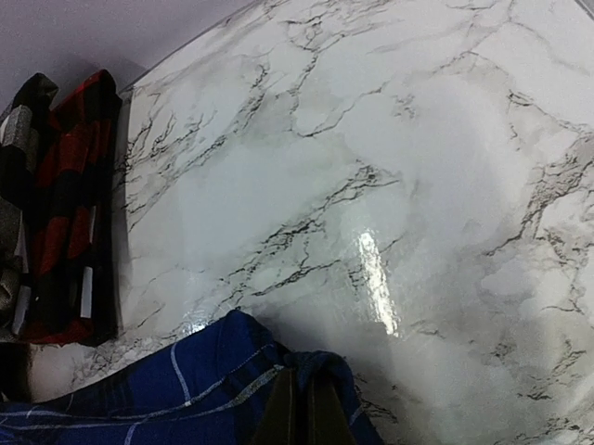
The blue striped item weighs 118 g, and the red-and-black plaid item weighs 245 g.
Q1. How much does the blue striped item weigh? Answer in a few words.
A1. It weighs 118 g.

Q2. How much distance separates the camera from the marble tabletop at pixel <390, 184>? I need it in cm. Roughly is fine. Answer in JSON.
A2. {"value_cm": 14}

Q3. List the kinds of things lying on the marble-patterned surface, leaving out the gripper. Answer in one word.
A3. Cloth

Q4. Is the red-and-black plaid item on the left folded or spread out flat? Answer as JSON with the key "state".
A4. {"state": "folded"}

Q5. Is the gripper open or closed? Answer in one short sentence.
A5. The gripper is closed.

